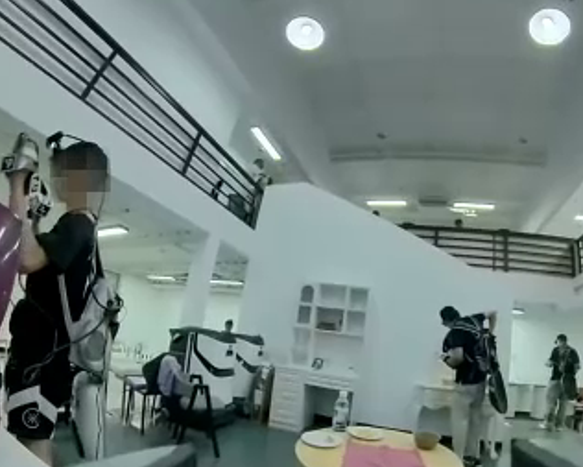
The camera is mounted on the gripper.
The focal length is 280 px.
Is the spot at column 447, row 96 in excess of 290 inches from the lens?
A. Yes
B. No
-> B. No
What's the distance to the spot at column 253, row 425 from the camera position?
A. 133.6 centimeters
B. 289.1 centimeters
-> B. 289.1 centimeters
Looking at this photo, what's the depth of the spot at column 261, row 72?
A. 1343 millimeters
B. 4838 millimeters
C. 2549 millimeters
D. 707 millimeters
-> B. 4838 millimeters
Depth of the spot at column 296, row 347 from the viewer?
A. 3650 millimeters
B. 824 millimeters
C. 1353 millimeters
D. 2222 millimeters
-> A. 3650 millimeters
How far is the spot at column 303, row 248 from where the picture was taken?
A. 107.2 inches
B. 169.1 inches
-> B. 169.1 inches
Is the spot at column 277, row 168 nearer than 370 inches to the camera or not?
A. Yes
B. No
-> A. Yes
